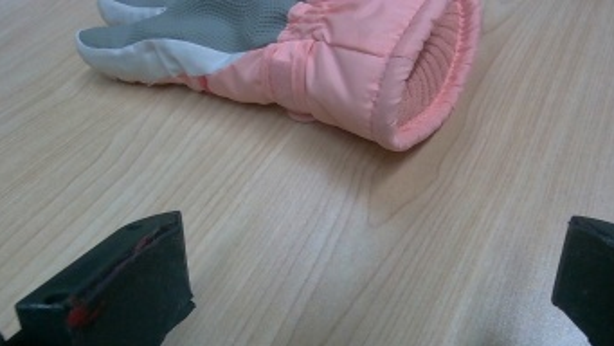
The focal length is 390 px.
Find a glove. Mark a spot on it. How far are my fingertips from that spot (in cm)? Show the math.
Where the fingertips would meet: at (368, 242), depth ≈ 11.4 cm
Glove: at (359, 62), depth ≈ 13.3 cm
Ahead = object depth − fingertip depth = 13.3 − 11.4 = 1.9 cm
Right of the fingertips ≈ -0.1 cm
Down from the fingertips ≈ -6.0 cm
Straight-line distance = √(ahead² + right² + down²) = √(1.9² + (-0.1)² + (-6.0)²) = 6.3 cm
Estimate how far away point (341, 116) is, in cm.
14.3
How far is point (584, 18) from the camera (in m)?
0.20
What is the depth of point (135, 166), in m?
0.17
